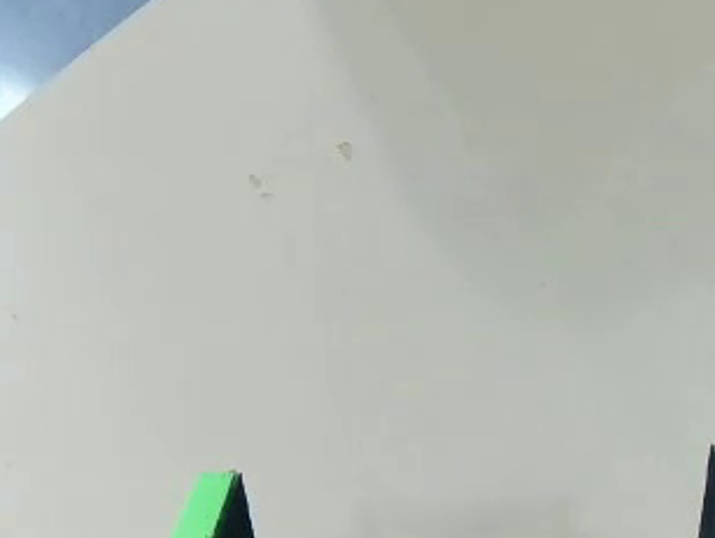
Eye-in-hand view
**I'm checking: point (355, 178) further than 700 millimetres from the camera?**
No

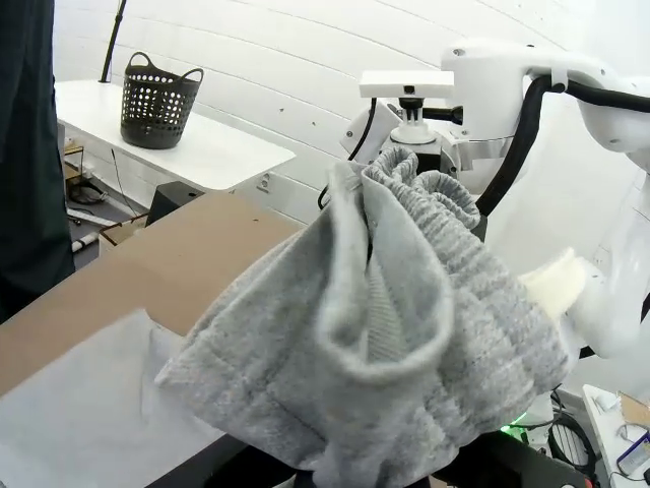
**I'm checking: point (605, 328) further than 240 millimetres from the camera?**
Yes

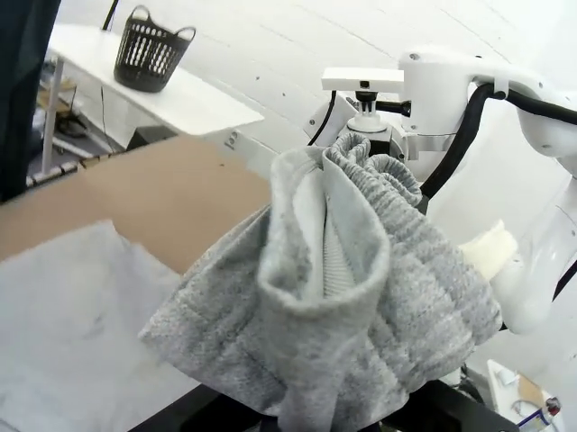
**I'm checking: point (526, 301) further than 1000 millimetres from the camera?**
No

